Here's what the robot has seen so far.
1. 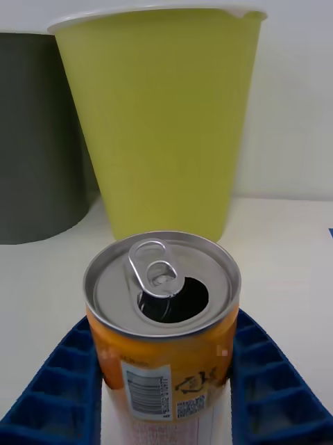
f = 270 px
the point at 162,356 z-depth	3.3 in.
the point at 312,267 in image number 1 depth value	11.3 in.
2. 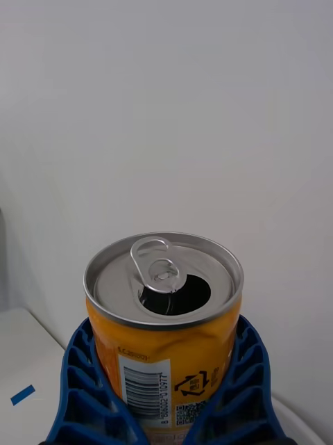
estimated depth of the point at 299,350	8.1 in.
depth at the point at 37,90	13.4 in.
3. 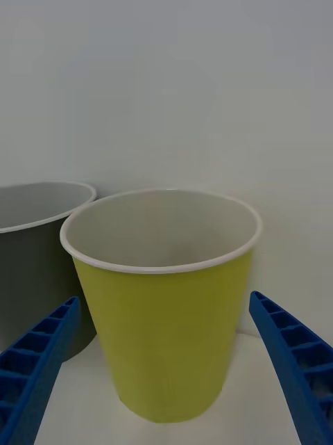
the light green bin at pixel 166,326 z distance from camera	9.3 in.
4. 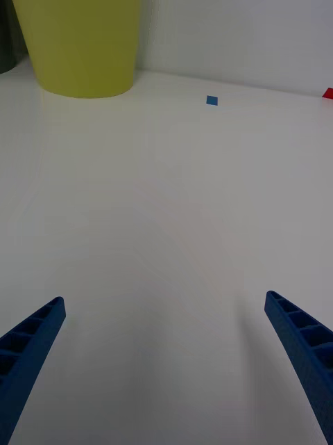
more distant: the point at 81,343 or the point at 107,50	The point at 107,50.
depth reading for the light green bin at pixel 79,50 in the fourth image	14.2 in.
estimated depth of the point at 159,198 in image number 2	10.2 in.
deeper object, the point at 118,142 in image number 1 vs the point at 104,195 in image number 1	The point at 104,195 in image number 1.
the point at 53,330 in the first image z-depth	9.2 in.
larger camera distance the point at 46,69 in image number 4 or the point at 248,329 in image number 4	The point at 46,69 in image number 4.
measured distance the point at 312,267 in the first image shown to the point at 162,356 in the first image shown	10.2 in.
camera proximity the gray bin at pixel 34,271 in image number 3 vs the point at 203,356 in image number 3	The point at 203,356 in image number 3.
